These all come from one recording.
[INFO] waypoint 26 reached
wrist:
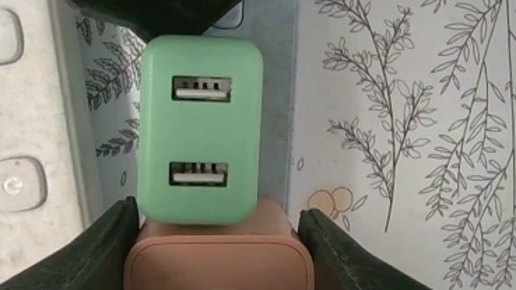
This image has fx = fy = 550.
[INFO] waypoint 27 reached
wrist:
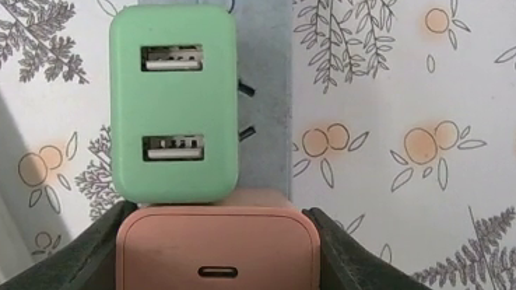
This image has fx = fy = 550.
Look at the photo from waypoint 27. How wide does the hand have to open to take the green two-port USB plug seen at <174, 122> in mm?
Around 25 mm.
